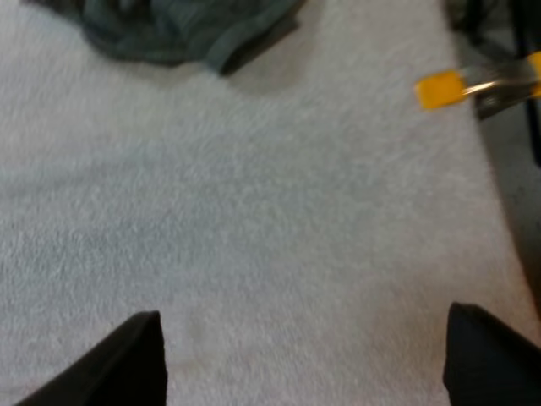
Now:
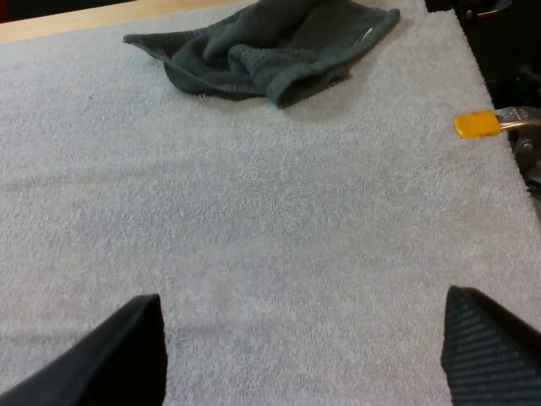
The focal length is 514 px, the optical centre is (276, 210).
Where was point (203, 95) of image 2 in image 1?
[130, 60]
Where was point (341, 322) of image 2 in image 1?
[317, 343]
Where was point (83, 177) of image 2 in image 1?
[13, 187]
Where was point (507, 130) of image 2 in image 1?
[471, 96]
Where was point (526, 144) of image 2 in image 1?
[491, 102]
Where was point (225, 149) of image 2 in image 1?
[168, 139]
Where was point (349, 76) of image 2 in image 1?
[297, 25]
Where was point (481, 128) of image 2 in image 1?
[444, 97]
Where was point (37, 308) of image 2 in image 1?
[7, 352]
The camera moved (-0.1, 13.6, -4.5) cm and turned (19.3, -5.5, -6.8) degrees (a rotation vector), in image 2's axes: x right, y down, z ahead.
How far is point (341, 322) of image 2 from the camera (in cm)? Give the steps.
In image 1: (317, 343)
Lens distortion: small
Corrected for the turn = (317, 343) rotated by (-19.3, 5.5, 6.8) degrees = (348, 565)
Disparity in y = 565 − 322 = 243 px
Pixels from centre = 565 − 210 = 355 px
Depth = (focal length × move down − pixels from centre × move ahead) / disparity = (514 × 13.6 − 355 × (-4.5)) / 243 = (6990.4 − (-1597.5)) / 243 = 8587.9 / 243 = 35.3 cm
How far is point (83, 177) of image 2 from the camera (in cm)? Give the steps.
In image 1: (13, 187)
Lens distortion: small
Corrected for the turn = (13, 187) rotated by (-19.3, 5.5, 6.8) degrees = (60, 333)
Disparity in y = 333 − 177 = 156 px
Pixels from centre = 333 − 210 = 123 px
Depth = (focal length × move down − pixels from centre × move ahead) / disparity = (514 × 13.6 − 123 × (-4.5)) / 156 = (6990.4 − (-553.5)) / 156 = 7543.9 / 156 = 48.4 cm
